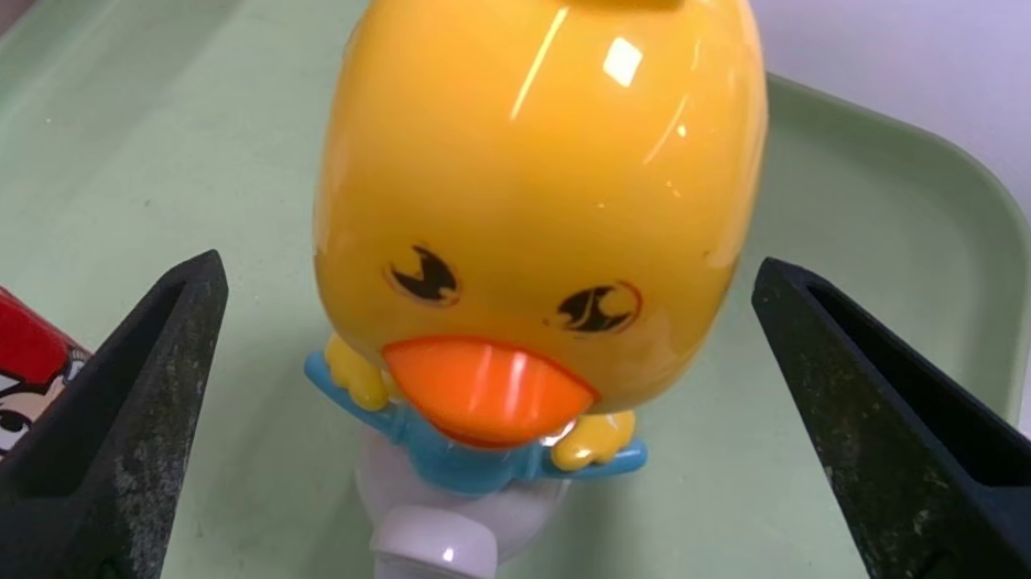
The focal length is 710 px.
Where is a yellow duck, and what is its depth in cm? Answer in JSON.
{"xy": [547, 135], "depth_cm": 5.9}
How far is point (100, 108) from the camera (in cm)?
20.0
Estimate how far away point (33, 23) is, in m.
0.198
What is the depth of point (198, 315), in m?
0.107
